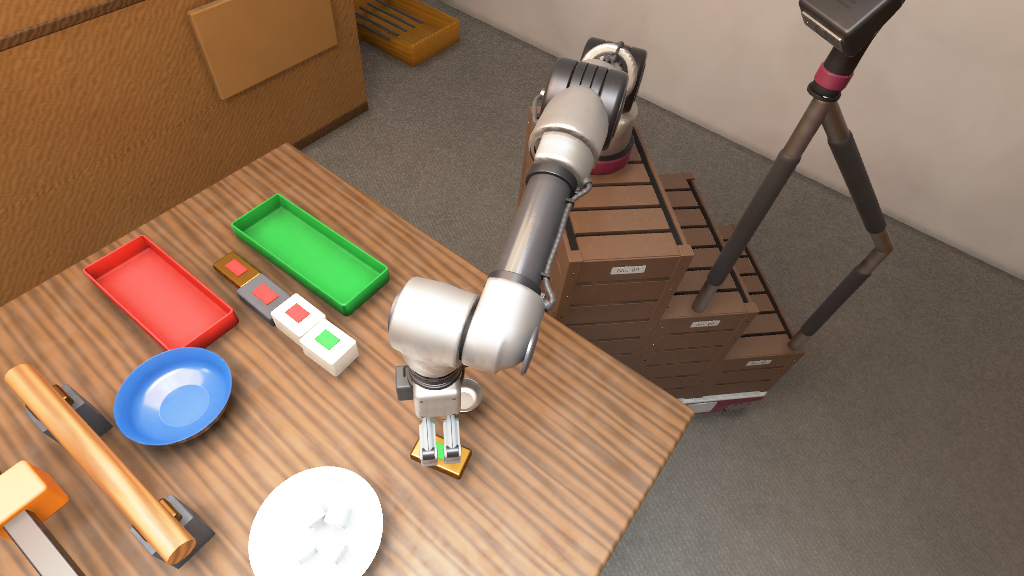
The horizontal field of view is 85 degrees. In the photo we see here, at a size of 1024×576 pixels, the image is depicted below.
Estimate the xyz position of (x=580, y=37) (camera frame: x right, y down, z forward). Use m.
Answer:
(0.362, -1.324, 2.949)

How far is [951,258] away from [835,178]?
0.578 m

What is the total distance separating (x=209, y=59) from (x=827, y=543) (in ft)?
8.186

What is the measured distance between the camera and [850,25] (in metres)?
0.718

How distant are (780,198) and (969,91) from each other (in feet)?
2.445

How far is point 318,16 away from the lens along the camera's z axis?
2.156 m

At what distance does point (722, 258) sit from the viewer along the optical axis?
1.174 meters

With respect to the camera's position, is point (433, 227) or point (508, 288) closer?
point (508, 288)

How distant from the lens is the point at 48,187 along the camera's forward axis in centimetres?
172.0

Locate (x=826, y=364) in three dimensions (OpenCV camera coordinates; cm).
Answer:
(114.0, 27.7, 202.2)

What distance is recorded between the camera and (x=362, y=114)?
2665 millimetres

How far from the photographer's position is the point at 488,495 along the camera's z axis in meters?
0.877

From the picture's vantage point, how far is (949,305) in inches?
88.35

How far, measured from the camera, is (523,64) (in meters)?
3.043

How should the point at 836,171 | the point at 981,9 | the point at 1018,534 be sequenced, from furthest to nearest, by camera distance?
1. the point at 836,171
2. the point at 981,9
3. the point at 1018,534

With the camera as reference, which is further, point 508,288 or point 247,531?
point 247,531

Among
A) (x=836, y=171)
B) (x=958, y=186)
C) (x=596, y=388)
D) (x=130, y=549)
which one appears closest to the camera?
(x=130, y=549)

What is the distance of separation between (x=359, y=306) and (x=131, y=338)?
15.55 inches

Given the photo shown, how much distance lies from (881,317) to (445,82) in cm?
225.0

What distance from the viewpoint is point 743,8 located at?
238.1cm

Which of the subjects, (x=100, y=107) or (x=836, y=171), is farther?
(x=836, y=171)

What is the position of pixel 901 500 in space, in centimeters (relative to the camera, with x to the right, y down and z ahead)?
(121.3, 66.2, 173.7)

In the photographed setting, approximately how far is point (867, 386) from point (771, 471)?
1.790 ft
